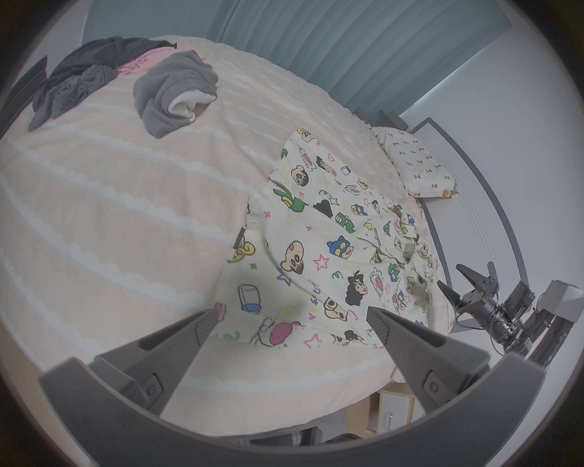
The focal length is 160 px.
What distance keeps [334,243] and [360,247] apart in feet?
0.221

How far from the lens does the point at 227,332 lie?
0.415 ft

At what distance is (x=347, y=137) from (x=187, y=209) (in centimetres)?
62.2

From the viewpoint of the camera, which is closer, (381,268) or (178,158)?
(178,158)

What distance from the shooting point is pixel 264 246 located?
180 mm

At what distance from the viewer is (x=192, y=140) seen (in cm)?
18.9

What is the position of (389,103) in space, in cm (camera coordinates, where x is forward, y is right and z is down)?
(107.0, 93.7, -123.4)

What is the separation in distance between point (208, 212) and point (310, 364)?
211 millimetres

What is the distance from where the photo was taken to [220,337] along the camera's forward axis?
12.2cm

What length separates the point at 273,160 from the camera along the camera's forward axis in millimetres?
247

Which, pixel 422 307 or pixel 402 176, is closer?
pixel 422 307

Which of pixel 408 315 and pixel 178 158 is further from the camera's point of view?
pixel 408 315

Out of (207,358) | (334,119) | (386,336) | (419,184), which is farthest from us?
(419,184)

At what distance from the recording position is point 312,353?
156 millimetres

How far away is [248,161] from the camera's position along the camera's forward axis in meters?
0.218

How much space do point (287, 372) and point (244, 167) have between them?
26.4cm

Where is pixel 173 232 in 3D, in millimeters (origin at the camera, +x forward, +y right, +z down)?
(139, -120, -1)

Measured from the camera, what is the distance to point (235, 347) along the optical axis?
125 millimetres

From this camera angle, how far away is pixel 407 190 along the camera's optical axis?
0.706 m

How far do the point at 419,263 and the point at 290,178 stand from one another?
0.496 meters

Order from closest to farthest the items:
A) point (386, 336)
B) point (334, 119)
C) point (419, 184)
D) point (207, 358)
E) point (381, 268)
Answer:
point (386, 336) < point (207, 358) < point (381, 268) < point (334, 119) < point (419, 184)

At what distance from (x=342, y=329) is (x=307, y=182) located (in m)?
0.236

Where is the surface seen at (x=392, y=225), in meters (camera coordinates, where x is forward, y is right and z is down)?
(0.390, 0.281, -0.023)
